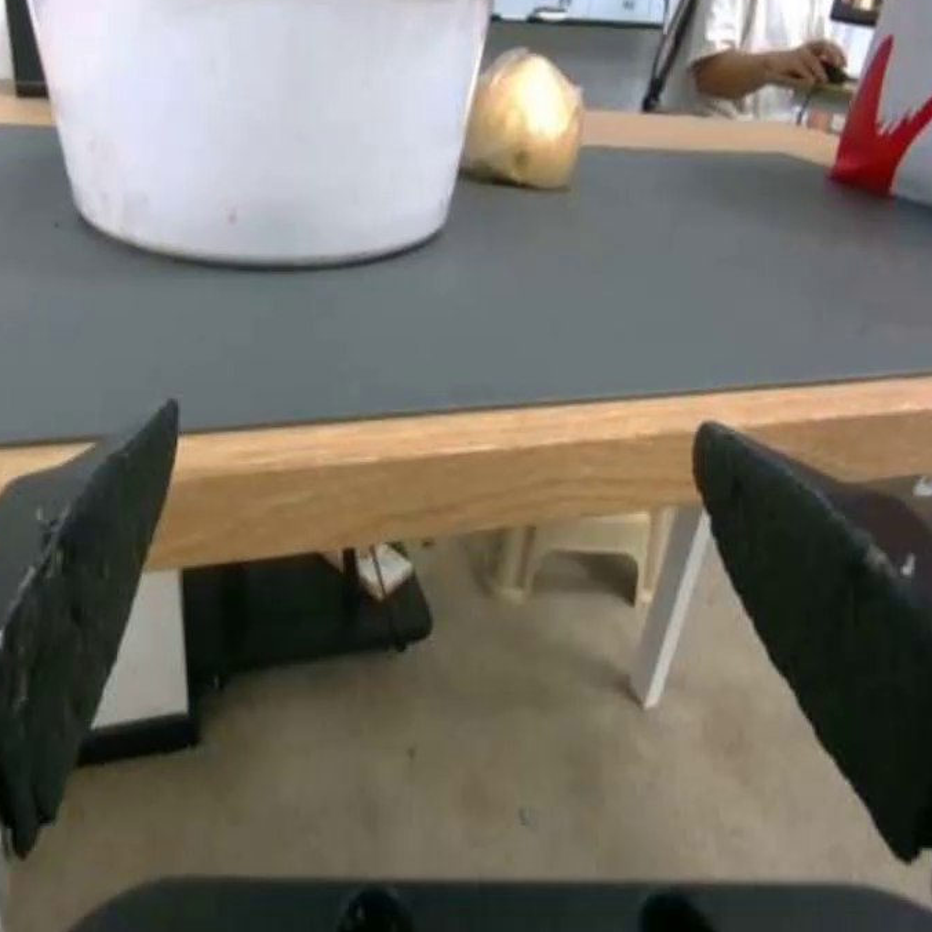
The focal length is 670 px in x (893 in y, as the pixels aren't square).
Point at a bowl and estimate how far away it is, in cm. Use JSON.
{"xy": [258, 99], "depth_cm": 25.6}
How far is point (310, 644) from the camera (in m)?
1.21
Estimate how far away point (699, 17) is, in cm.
200.0
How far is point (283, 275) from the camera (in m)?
0.29
